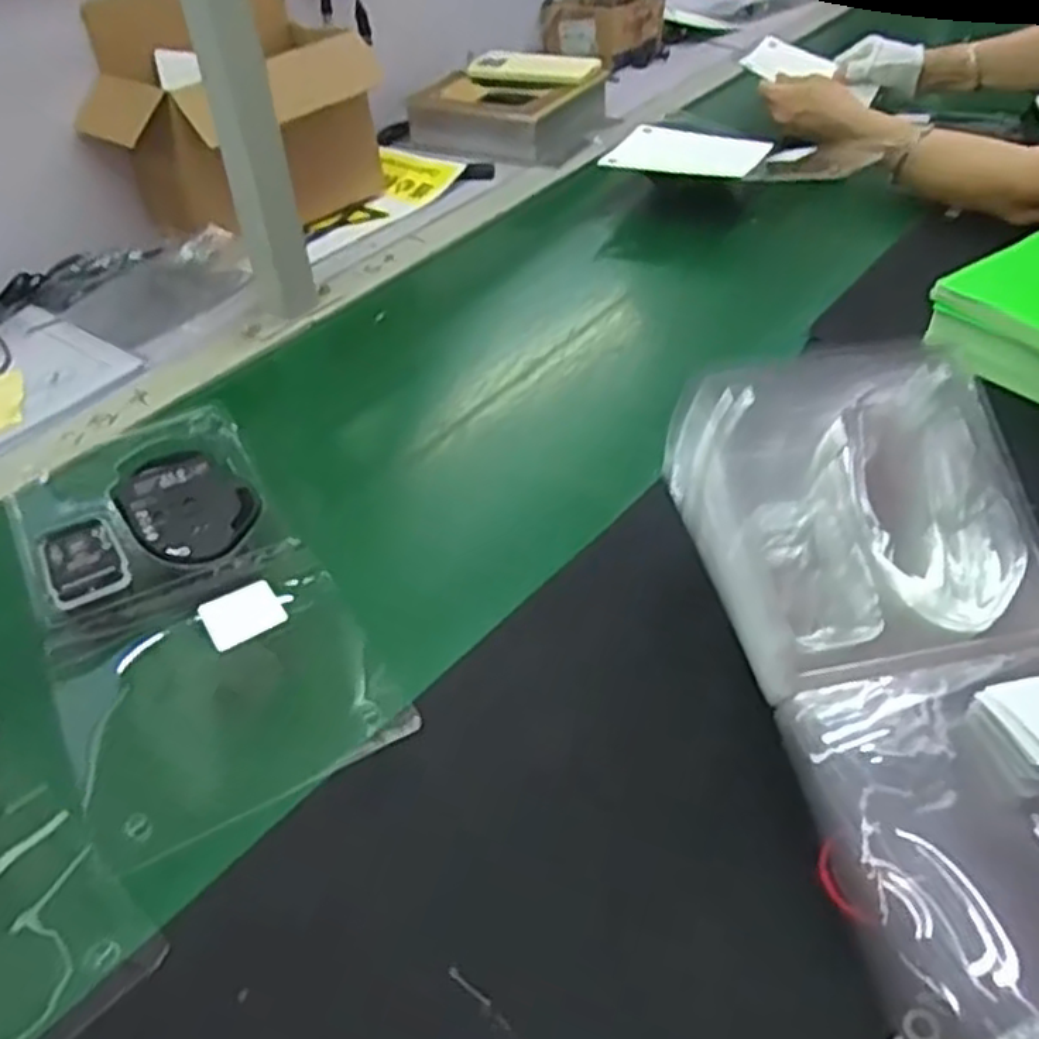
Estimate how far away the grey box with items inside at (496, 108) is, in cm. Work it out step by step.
Opposite edges: (408, 99), (605, 117)
True span ≈ 23.6 cm
Span in pixels = √((605 - 408)² + (117 - 99)²) = 198 px
Focal length ≈ 910 px
Distance from the camera = focal length × true span / span in pixels = 910 × 23.6 / 198 = 108.5 cm
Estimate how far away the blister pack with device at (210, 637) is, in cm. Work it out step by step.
Opposite edges: (83, 457), (296, 803)
True span ≈ 24.0 cm
Span in pixels = √((296 - 83)² + (803 - 457)²) = 406 px
Distance from the camera = focal length × true span / span in pixels = 910 × 24.0 / 406 = 53.8 cm
